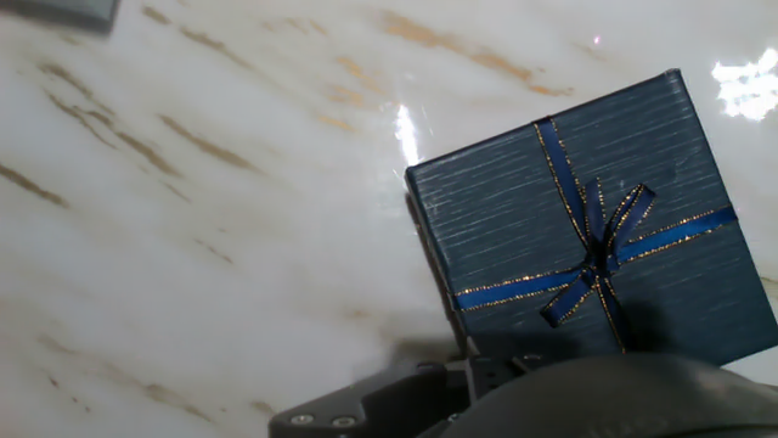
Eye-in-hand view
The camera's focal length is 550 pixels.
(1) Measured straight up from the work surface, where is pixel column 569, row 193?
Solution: 0.095 m
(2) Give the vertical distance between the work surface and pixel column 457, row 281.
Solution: 0.081 m
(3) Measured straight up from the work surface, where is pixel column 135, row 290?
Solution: 0.000 m
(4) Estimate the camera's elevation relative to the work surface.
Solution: 0.356 m
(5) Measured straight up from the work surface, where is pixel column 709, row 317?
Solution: 0.094 m
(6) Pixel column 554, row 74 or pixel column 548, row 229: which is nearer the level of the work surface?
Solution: pixel column 554, row 74
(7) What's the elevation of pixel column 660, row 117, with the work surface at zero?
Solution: 0.094 m
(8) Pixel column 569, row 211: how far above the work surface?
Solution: 0.094 m
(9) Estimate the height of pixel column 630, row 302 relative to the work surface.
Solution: 0.095 m
